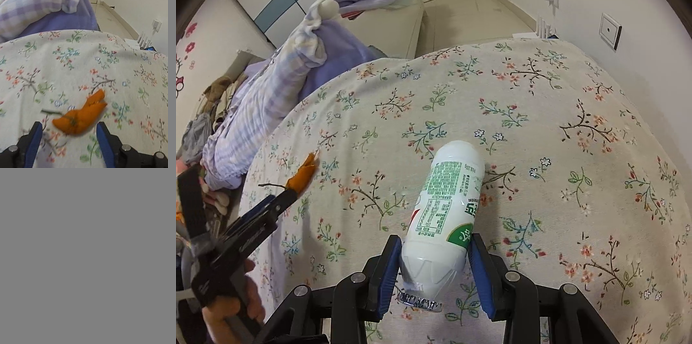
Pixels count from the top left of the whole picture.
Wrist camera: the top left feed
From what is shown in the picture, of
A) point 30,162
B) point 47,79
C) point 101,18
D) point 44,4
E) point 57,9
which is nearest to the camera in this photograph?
point 30,162

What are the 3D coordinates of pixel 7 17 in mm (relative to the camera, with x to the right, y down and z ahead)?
(-156, -149, 196)

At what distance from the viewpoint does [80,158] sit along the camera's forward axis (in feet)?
0.363

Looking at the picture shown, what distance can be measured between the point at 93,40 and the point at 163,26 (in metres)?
0.853

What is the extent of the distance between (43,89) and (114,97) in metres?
0.099

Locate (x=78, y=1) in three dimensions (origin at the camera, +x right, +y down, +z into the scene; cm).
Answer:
(-0.7, -17.6, 21.7)

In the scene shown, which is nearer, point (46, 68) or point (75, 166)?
point (75, 166)

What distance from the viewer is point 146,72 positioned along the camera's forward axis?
0.743 ft

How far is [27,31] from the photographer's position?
0.254m

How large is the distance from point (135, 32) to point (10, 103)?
4.302ft

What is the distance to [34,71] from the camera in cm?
17.4

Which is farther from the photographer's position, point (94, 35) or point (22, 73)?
point (94, 35)

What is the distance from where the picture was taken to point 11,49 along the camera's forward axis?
0.616 ft

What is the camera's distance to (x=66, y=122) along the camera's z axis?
4.92 inches

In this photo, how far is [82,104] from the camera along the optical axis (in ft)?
0.506

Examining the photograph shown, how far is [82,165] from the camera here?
106 millimetres

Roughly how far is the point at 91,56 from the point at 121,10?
1.678 meters
